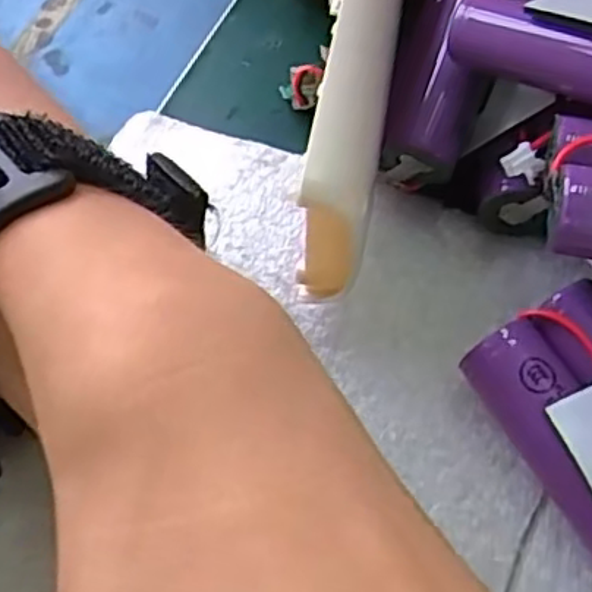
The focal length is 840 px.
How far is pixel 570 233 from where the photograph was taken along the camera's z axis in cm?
16.3

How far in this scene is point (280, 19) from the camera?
10.23 inches

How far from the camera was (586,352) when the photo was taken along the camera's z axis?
0.564 ft

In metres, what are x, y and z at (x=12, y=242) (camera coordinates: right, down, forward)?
(-0.048, -0.009, 0.144)

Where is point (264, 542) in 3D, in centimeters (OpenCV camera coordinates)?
(-0.4, 3.1, 11.1)

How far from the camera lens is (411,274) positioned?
20.4 centimetres

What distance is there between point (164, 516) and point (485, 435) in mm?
92

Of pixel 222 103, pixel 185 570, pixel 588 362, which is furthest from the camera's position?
pixel 222 103

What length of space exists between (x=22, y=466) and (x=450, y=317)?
0.100 meters

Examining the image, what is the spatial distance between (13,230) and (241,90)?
120mm

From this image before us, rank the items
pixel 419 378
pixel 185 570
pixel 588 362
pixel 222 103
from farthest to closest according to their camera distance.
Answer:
pixel 222 103, pixel 419 378, pixel 588 362, pixel 185 570

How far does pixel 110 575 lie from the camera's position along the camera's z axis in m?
0.111

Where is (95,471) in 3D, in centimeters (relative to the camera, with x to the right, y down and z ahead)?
(-2.7, 2.3, 11.8)

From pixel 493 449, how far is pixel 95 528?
97 mm

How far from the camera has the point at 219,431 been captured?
0.119 meters

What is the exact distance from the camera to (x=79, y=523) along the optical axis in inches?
4.56

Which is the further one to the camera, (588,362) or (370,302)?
(370,302)

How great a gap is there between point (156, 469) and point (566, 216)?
0.306 ft

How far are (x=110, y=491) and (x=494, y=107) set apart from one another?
0.140 m

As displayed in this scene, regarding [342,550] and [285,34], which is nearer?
[342,550]

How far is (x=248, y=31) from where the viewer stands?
259 mm

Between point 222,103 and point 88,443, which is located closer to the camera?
point 88,443

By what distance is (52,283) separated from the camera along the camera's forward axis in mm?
138
